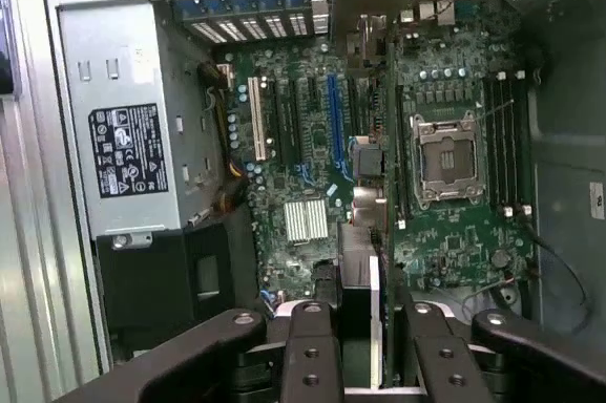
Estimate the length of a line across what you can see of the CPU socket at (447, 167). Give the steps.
Real size ≈ 8.4 cm
Edges: (444, 122), (450, 199)
Size in the image = √((450 − 444)² + (199 − 122)²) = 77 px
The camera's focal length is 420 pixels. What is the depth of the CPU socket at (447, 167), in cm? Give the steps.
Distance = focal length × real size / size in the image = 420 × 8.4 / 77 = 45.8 cm
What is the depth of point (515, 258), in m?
0.458
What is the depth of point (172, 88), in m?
0.316
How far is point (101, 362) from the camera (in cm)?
30.7
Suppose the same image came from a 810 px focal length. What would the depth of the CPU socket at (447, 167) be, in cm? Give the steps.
Distance = focal length × real size / size in the image = 810 × 8.4 / 77 = 88.4 cm
